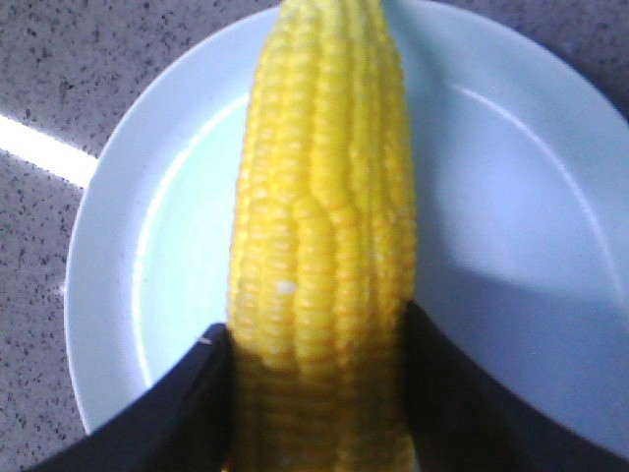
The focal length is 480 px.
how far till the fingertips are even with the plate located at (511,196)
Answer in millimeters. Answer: 30
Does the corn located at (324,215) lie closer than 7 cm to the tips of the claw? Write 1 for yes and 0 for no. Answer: 1
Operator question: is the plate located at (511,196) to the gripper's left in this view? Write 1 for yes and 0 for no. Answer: 0
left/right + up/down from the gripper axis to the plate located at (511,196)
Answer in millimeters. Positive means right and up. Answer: 51, 31
